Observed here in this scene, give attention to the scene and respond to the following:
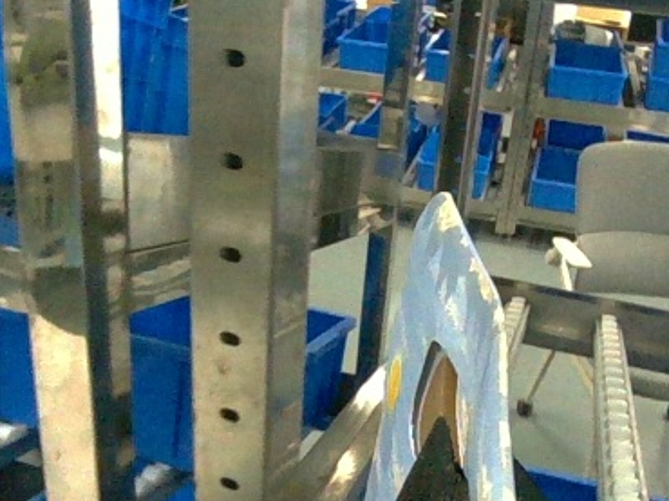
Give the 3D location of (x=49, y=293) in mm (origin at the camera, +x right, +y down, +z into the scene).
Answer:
(-153, 24, 400)

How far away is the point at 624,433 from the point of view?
773 millimetres

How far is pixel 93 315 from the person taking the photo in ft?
1.31

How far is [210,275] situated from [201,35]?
127mm

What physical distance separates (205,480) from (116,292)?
13.4 cm

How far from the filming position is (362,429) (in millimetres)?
648

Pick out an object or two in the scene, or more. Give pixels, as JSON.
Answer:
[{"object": "grey chair", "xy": [653, 223]}]

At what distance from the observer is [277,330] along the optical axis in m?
0.41

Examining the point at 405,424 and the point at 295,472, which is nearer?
the point at 405,424

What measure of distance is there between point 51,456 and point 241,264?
17.3cm

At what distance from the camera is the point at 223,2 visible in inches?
13.53

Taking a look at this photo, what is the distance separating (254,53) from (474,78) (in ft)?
2.29

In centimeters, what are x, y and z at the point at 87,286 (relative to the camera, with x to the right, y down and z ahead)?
(-13.0, 1.9, 39.1)

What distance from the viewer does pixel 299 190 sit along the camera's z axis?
0.39 m

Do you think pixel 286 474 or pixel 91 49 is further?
pixel 286 474

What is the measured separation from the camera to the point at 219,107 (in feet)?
1.19

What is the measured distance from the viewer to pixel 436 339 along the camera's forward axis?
123mm

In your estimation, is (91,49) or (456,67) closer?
(91,49)
